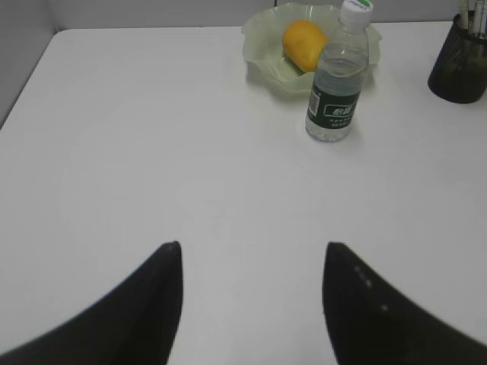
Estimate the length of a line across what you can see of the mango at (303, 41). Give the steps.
True size ~ 7.5 cm
Edges: (294, 65), (311, 21)
Size in pixels = sqrt((311 - 294)**2 + (65 - 21)**2) = 47 px
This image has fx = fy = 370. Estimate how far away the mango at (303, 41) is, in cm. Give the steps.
Distance from the camera = focal length * true size / size in pixels = 370 * 7.5 / 47 = 59.0 cm
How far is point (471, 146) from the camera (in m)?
0.482
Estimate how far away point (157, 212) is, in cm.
40.8
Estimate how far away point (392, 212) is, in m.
0.412
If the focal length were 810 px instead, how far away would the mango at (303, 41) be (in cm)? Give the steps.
Distance from the camera = focal length * true size / size in pixels = 810 * 7.5 / 47 = 129.3 cm
